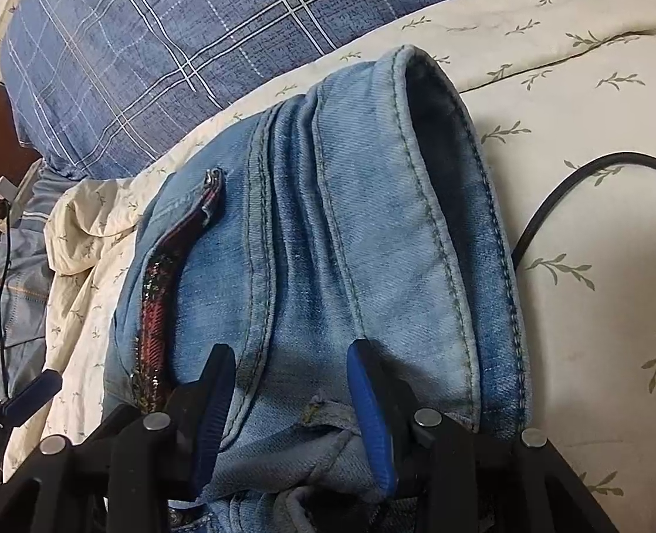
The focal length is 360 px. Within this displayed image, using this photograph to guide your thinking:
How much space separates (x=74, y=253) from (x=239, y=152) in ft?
1.292

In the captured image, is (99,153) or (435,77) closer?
(435,77)

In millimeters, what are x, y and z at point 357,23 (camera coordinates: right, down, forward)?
(33, -225, 280)

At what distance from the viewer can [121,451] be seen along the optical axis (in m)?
0.060

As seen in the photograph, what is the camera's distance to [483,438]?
7.6 centimetres

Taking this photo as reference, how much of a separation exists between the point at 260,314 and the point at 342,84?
0.087 m

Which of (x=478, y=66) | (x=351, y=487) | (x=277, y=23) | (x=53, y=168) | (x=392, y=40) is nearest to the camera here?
(x=351, y=487)

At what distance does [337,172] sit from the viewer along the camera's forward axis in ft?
0.386

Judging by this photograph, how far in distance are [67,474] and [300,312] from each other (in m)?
0.090

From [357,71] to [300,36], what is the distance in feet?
0.816

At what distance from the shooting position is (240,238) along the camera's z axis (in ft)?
0.446

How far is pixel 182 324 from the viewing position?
0.139m

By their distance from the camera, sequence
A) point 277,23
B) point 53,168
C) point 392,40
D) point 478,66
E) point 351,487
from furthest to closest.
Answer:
point 53,168
point 277,23
point 392,40
point 478,66
point 351,487

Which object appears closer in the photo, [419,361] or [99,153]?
[419,361]

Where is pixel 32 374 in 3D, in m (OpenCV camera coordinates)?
(-0.394, 0.154, 0.349)

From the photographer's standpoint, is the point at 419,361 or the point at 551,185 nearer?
the point at 419,361

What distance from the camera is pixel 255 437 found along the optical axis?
11.3 cm

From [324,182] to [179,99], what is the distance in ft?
1.168

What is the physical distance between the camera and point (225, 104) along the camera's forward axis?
376 millimetres

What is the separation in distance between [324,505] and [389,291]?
0.069m

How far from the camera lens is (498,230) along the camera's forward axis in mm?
113

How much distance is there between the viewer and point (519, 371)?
95 millimetres

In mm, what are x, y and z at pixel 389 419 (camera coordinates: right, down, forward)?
(15, 36, 80)
